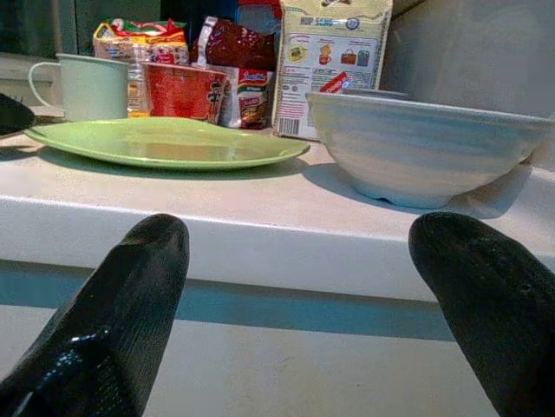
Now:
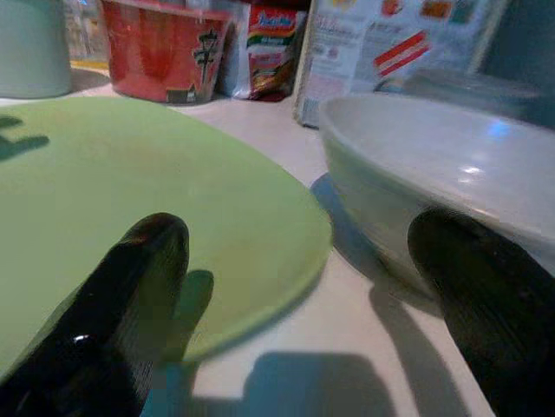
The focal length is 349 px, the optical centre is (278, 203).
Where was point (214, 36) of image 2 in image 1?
[219, 85]
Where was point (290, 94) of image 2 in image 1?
[266, 125]
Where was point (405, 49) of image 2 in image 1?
[336, 82]
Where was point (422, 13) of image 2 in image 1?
[342, 62]
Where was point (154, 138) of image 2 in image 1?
[198, 133]
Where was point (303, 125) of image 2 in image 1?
[280, 136]
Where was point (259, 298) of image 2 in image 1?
[279, 154]
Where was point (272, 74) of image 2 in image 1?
[255, 110]
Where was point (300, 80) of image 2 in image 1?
[276, 106]
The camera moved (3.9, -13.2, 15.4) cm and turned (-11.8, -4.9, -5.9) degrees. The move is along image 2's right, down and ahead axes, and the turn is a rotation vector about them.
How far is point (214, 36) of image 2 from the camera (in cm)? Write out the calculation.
Match in image 1: (219, 85)
Lens distortion: small
With the camera's turn undone = (219, 85) rotated by (11.8, 4.9, 5.9) degrees = (262, -5)
Shift in x = 262 - 214 = 48 px
Pixels from centre = 262 - 278 = -16 px
Depth = (focal length * move right - pixels from centre * move ahead) / shift = (349 * 3.9 - (-16) * 15.4) / 48 = (1361.1 - (-246.4)) / 48 = 1607.5 / 48 = 33.5 cm
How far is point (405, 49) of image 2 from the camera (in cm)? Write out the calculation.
Match in image 1: (336, 82)
Lens distortion: small
With the camera's turn undone = (336, 82) rotated by (11.8, 4.9, 5.9) degrees = (392, 0)
Shift in y = 0 - 49 = -49 px
Pixels from centre = 0 - 203 = -203 px
Depth = (focal length * move down - pixels from centre * move ahead) / shift = (349 * (-13.2) - (-203) * 15.4) / (-49) = (-4606.8 - (-3126.2)) / (-49) = -1480.6 / (-49) = 30.2 cm
